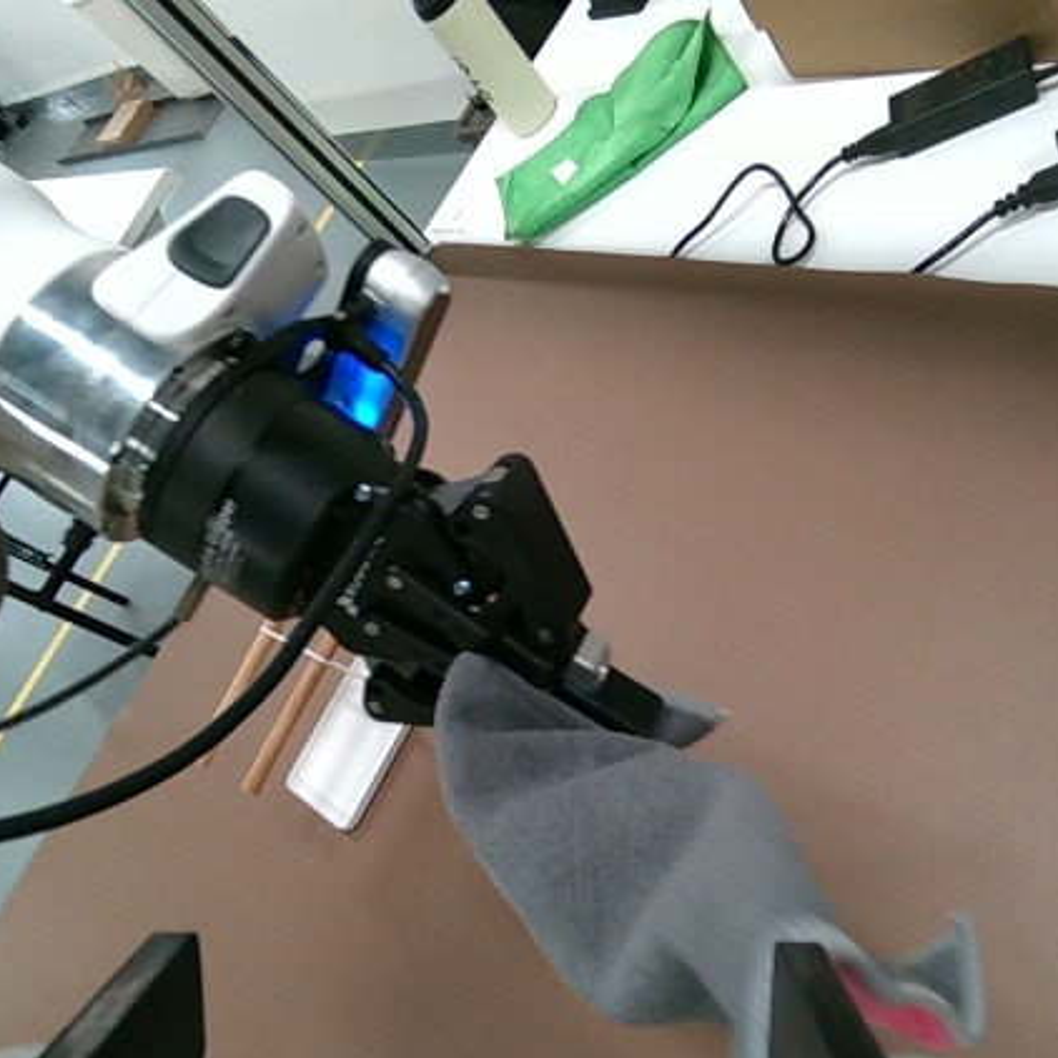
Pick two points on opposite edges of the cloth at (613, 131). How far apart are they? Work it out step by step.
Real span: about 27.5 cm
Edge pixels: (507, 216), (721, 46)
Apparent span = sqrt((721 - 507)^2 + (216 - 46)^2) = 273 px
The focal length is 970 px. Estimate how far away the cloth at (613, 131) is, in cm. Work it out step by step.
Depth = focal length * real span / apparent span = 970 * 27.5 / 273 = 97.7 cm
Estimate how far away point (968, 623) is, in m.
0.597
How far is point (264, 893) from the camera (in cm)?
85.8
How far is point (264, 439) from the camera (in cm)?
32.1
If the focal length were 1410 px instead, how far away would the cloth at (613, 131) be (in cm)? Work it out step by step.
Depth = focal length * real span / apparent span = 1410 * 27.5 / 273 = 142.0 cm
